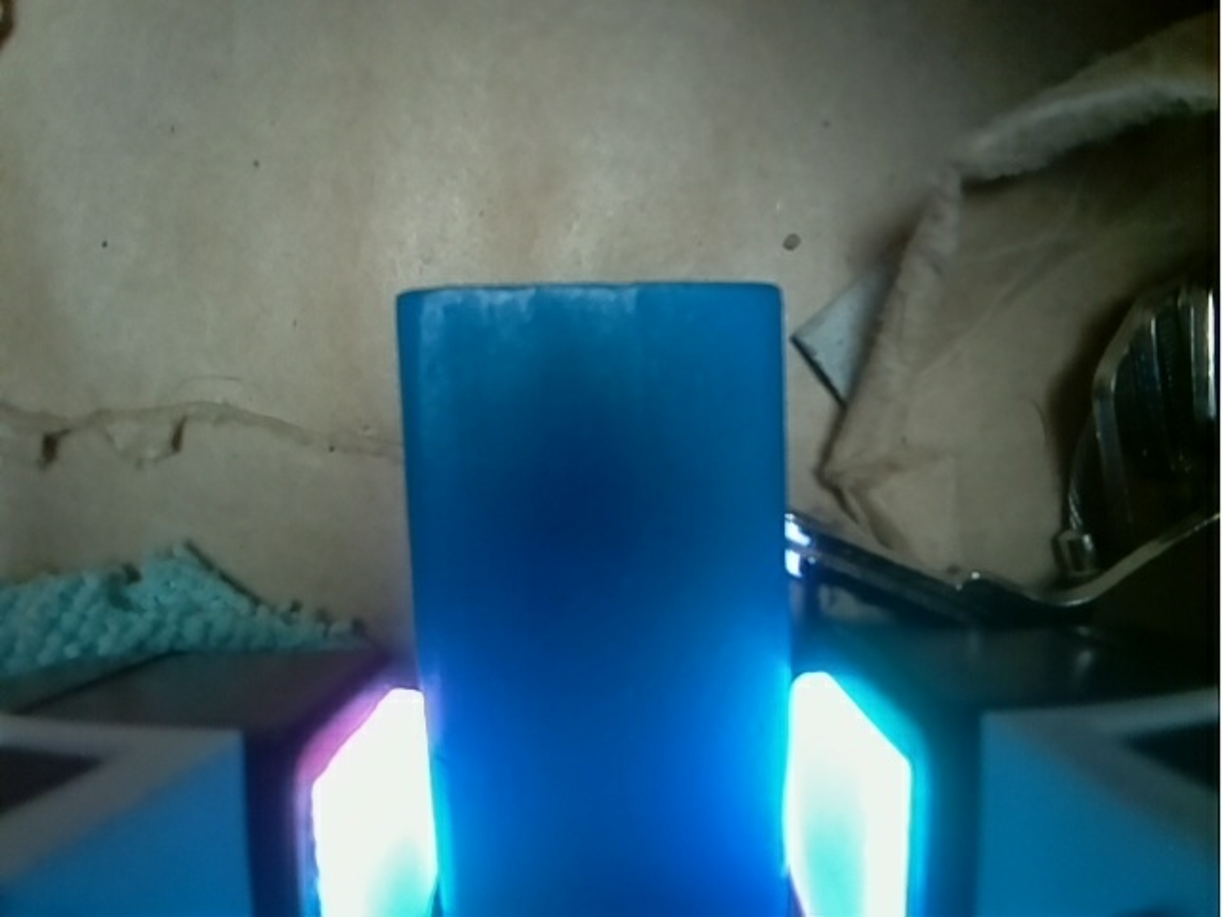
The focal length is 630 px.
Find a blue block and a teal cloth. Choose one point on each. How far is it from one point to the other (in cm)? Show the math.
Blue block: pixel (594, 612), depth ≈ 4.9 cm
Teal cloth: pixel (134, 608), depth ≈ 6.0 cm
Offset across the image ≈ 4.6 cm
Depth offset = 6.0 − 4.9 = 1.1 cm
Total distance = √(offset across the image² + depth offset²) = √(4.6² + 1.1²) = 4.7 cm
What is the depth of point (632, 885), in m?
0.05
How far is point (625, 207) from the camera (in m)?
0.06
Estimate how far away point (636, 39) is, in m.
0.06
